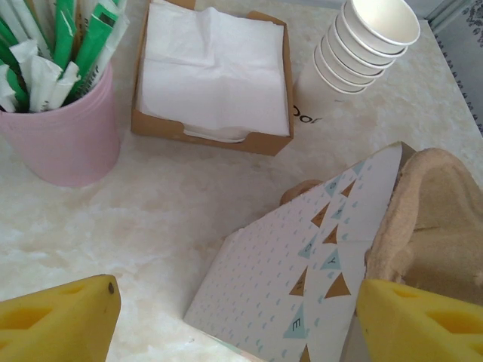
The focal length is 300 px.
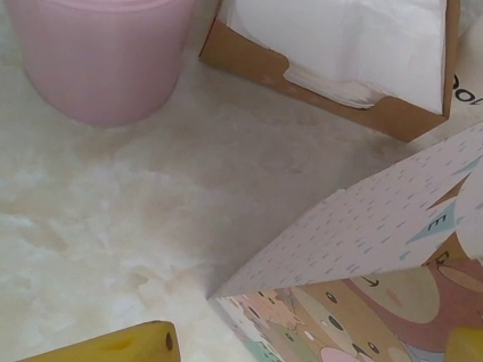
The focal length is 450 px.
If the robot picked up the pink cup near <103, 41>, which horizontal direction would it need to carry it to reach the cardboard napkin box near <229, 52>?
right
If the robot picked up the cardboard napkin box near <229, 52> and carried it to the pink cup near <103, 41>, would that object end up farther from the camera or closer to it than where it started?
closer
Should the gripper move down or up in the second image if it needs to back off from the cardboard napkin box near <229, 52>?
down
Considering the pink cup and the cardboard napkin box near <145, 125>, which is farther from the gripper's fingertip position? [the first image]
cardboard napkin box
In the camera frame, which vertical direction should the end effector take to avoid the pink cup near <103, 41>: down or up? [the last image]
down
